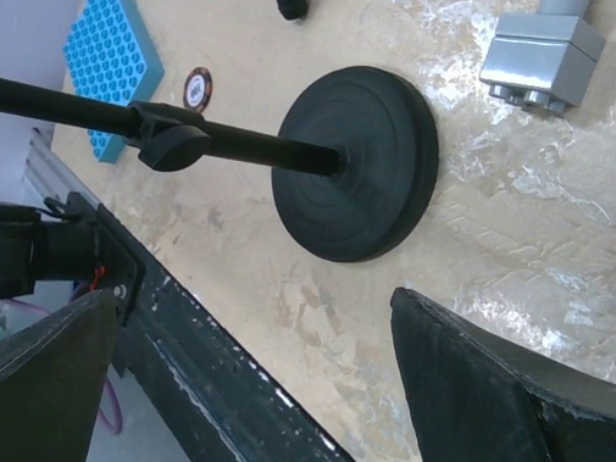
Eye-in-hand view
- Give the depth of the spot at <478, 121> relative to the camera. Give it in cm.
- About 26.9 centimetres.
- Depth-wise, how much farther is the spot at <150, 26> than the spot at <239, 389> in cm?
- The spot at <150, 26> is farther by 12.8 centimetres.
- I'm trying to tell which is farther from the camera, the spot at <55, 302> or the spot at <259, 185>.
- The spot at <55, 302> is the farther one.
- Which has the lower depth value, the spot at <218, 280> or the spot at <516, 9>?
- It's the spot at <516, 9>.
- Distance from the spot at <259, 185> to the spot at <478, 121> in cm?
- approx 16.6 centimetres
